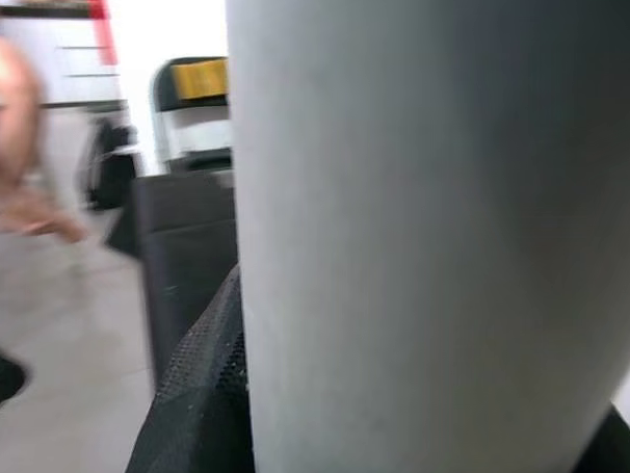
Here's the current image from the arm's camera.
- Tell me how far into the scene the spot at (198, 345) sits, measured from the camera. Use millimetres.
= 65
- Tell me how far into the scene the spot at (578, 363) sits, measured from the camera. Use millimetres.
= 54
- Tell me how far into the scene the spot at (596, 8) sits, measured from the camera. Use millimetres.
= 38
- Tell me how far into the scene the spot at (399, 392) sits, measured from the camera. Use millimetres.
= 57
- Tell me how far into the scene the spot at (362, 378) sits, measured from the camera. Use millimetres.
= 57
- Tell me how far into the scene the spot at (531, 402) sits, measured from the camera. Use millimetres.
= 56
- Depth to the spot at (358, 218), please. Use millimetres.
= 50
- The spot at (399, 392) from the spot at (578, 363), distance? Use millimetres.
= 23
